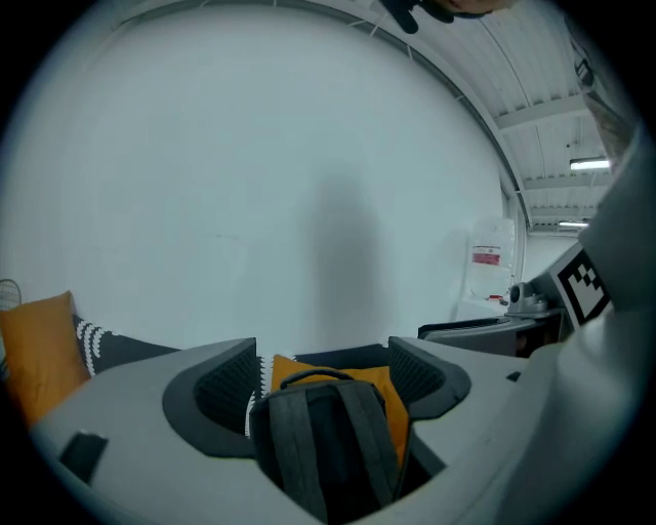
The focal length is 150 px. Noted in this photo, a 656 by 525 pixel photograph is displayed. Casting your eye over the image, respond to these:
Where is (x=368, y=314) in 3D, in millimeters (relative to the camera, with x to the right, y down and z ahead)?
(153, 199, 573)

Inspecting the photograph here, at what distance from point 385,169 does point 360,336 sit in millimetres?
673

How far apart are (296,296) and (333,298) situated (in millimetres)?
126

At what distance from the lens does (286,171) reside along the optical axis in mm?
419

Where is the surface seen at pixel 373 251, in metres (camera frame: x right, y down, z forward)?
(0.163, -0.041, 0.552)

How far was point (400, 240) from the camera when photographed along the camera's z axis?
0.59 m

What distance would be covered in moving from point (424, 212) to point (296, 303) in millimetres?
678

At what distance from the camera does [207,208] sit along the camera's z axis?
1.152 ft

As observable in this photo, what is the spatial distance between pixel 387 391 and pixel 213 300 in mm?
566

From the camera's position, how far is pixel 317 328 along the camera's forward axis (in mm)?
506

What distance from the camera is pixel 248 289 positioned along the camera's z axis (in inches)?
16.39

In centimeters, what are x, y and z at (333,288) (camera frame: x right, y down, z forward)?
(1.6, 8.6, 51.1)

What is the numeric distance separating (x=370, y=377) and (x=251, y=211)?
1.982 feet

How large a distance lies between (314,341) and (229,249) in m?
0.41

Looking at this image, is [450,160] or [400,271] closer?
[400,271]

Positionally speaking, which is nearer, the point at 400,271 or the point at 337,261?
the point at 337,261

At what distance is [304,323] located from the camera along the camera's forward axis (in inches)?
19.23

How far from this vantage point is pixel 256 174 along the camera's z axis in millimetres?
389

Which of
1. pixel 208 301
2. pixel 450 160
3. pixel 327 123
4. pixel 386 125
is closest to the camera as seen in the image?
pixel 208 301

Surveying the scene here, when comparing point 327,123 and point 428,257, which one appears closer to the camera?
point 327,123

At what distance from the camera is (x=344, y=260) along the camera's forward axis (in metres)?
0.52

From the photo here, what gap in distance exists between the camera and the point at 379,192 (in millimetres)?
539

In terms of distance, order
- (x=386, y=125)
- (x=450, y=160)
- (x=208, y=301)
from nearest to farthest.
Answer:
(x=208, y=301) < (x=386, y=125) < (x=450, y=160)
